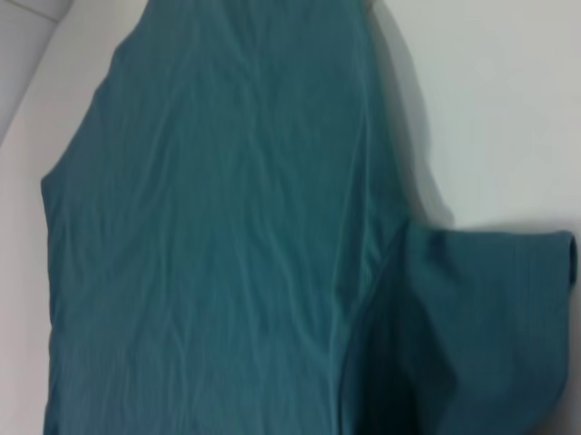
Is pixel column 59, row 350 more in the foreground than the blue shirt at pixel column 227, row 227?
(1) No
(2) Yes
(1) No
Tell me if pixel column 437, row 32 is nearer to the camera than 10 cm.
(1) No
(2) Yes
(1) No
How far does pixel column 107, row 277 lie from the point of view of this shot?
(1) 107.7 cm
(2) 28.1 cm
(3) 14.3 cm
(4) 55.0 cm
(4) 55.0 cm
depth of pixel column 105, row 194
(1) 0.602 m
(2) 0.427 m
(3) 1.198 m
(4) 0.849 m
(1) 0.602 m
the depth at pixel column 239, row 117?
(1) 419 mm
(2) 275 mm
(1) 419 mm
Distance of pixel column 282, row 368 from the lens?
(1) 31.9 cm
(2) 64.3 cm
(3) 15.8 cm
(1) 31.9 cm
